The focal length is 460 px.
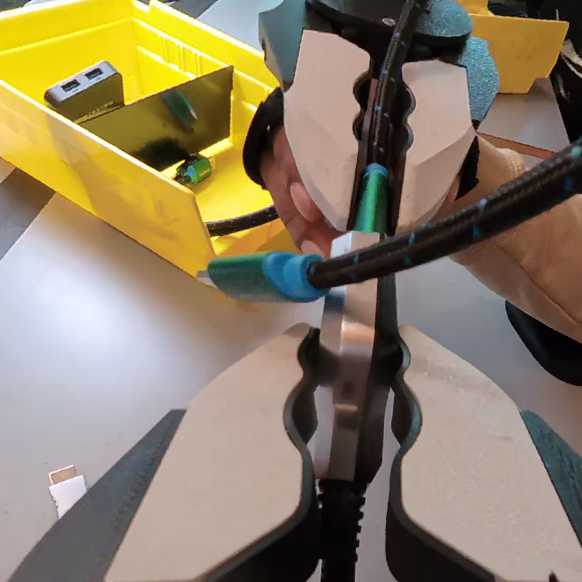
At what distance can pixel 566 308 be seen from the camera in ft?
1.117

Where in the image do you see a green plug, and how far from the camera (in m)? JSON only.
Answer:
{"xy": [371, 202], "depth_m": 0.139}

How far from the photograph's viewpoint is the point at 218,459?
81 millimetres

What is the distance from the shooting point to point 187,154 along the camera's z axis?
530mm

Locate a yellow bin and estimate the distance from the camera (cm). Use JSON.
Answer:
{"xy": [4, 108], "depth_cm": 42.7}

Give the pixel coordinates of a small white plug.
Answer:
[67,491]

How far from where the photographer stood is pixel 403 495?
69 mm

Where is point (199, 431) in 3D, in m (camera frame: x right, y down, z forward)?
(-0.017, 0.028, 0.088)

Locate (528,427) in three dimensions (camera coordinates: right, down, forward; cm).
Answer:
(4.7, 2.7, 8.1)

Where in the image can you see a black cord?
(337, 568)

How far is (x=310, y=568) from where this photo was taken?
0.235ft

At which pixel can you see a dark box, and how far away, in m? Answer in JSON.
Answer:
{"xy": [85, 87], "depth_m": 0.392}

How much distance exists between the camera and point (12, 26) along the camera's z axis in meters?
0.485

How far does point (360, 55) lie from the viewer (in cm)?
18.5

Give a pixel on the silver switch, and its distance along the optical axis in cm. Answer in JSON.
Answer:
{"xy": [347, 385], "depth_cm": 10.3}

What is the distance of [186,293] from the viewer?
0.413 m
